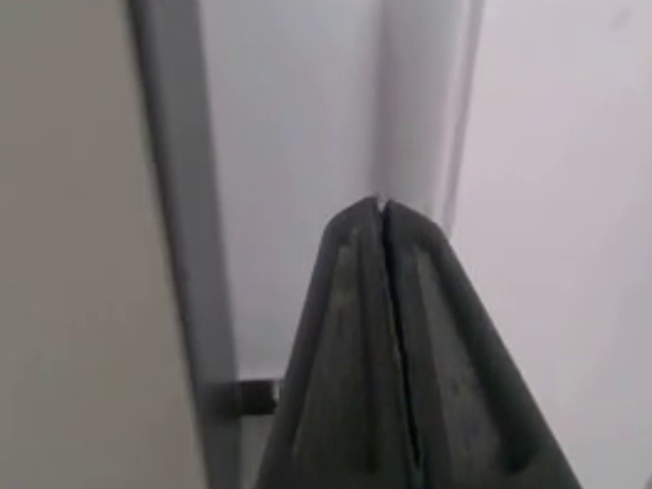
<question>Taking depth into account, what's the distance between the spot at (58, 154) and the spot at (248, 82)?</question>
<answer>332 mm.</answer>
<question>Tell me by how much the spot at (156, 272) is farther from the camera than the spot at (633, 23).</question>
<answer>109 mm.</answer>
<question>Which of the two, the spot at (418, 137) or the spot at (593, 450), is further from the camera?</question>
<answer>The spot at (593, 450).</answer>
